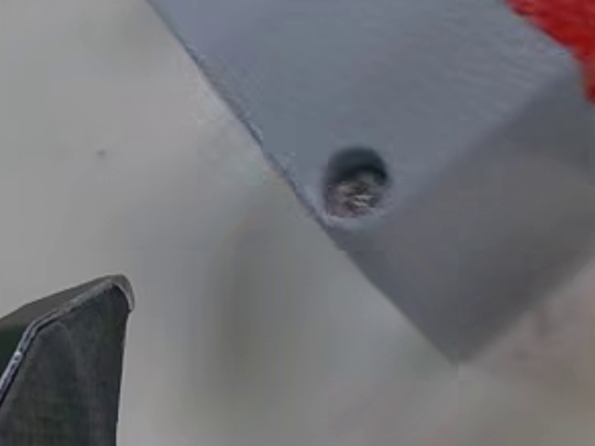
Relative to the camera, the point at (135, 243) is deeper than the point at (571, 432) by 38mm.
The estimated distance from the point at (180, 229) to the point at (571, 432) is 78mm.
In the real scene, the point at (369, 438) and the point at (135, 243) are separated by 59mm, point to point.
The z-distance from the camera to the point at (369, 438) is 126mm.
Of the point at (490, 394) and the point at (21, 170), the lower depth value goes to the point at (490, 394).
